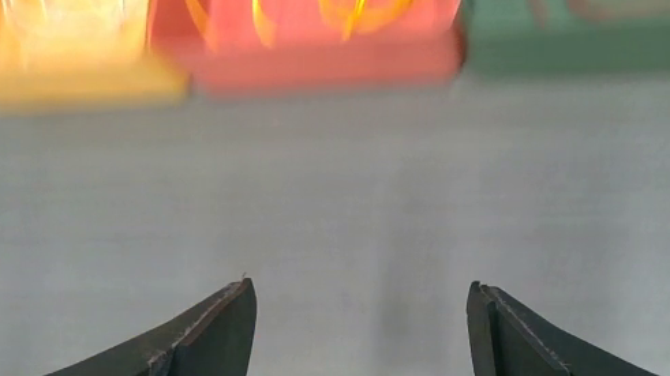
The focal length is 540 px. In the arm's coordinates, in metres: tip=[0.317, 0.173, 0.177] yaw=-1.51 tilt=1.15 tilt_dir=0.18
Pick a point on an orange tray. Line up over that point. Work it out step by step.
Orange tray: pixel (416, 49)
Going straight down, the gripper lands at: (438, 342)
Offset right in the picture ≈ -0.001 m
Offset up in the picture ≈ 0.153 m
Picture right, in the arm's axes = (cos(yaw), sin(yaw)) = (cos(-1.51), sin(-1.51)) = (0.061, -0.998)
Picture up, in the arm's axes = (-sin(yaw), cos(yaw)) = (0.998, 0.061)
Move = offset right * picture right + offset up * picture up = -0.001 * (0.061, -0.998) + 0.153 * (0.998, 0.061) = (0.153, 0.010) m
New position = tip + move = (0.317, 0.173) + (0.153, 0.010) = (0.470, 0.183) m
Length of the move = sqrt(0.153^2 + 0.010^2) = 0.153 m
Lined up before the move (within 0.02 m)? 0.153 >= 0.02, so no
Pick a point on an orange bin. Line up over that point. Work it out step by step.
Orange bin: pixel (247, 33)
Going straight down, the gripper lands at: (438, 342)
Offset right in the picture ≈ -0.125 m
Offset up in the picture ≈ 0.212 m
Picture right, in the arm's axes = (cos(yaw), sin(yaw)) = (cos(-1.51), sin(-1.51)) = (0.061, -0.998)
Picture up, in the arm's axes = (-sin(yaw), cos(yaw)) = (0.998, 0.061)
Move = offset right * picture right + offset up * picture up = -0.125 * (0.061, -0.998) + 0.212 * (0.998, 0.061) = (0.204, 0.138) m
New position = tip + move = (0.317, 0.173) + (0.204, 0.138) = (0.521, 0.311) m
Length of the move = sqrt(0.204^2 + 0.138^2) = 0.246 m
Lined up before the move (within 0.02 m)? 0.246 >= 0.02, so no
